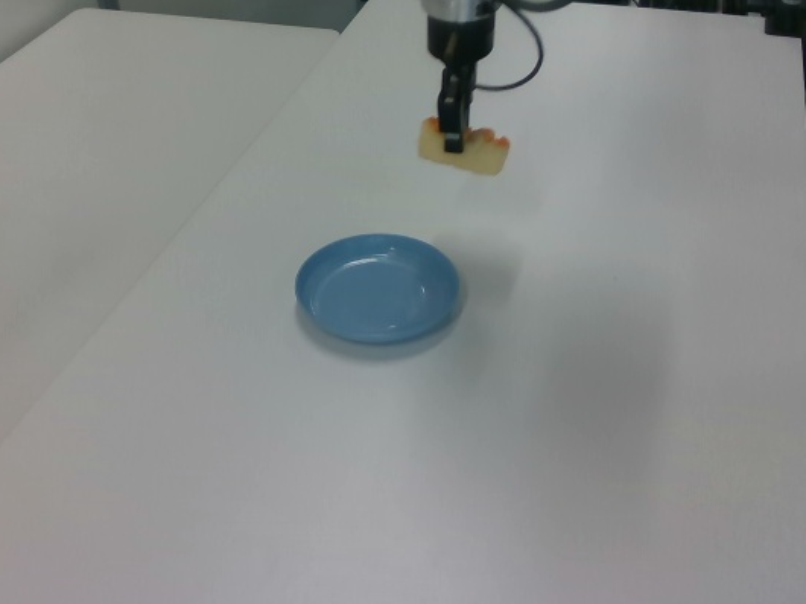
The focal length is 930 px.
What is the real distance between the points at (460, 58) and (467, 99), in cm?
6.1
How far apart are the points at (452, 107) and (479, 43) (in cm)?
7.4
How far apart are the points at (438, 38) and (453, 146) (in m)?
0.144
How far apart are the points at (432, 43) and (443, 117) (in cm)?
8.3
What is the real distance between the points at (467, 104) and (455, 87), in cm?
4.0
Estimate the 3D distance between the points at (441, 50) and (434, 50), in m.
0.012
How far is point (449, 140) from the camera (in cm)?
109.2
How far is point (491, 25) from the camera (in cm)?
100.7
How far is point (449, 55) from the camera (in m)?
1.014
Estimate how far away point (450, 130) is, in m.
1.060
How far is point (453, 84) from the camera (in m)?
1.030
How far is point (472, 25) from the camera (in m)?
0.997
